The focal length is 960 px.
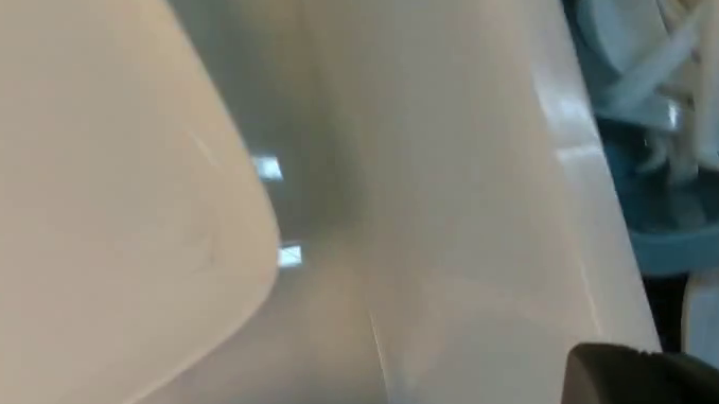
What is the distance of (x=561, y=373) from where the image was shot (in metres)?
0.295

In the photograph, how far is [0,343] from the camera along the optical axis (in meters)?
0.311

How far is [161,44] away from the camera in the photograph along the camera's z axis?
331 millimetres

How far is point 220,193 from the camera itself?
0.331 m

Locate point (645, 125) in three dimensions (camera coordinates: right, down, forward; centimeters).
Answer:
(12.8, -3.5, 44.4)

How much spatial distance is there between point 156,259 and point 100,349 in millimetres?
35

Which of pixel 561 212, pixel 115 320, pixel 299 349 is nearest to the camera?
pixel 561 212

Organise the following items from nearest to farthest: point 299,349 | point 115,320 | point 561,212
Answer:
point 561,212, point 115,320, point 299,349

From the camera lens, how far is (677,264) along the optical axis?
357 mm

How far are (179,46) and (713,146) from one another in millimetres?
248

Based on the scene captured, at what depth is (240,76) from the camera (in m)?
0.401

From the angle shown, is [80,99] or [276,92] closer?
[80,99]

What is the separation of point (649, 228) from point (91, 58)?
21.8 centimetres

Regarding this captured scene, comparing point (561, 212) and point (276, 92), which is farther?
point (276, 92)

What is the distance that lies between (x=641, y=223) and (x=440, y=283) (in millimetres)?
96

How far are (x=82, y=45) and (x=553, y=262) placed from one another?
0.176 meters

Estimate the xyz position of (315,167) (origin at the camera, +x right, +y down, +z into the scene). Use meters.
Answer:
(-0.019, -0.015, 0.406)

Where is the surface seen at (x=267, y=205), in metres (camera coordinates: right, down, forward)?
(-0.032, 0.001, 0.328)

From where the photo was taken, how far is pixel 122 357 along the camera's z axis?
31.9 centimetres

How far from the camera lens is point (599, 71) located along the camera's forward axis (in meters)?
0.420

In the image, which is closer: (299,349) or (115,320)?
(115,320)

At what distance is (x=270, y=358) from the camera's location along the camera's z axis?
1.275 ft

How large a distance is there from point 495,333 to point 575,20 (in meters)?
0.156
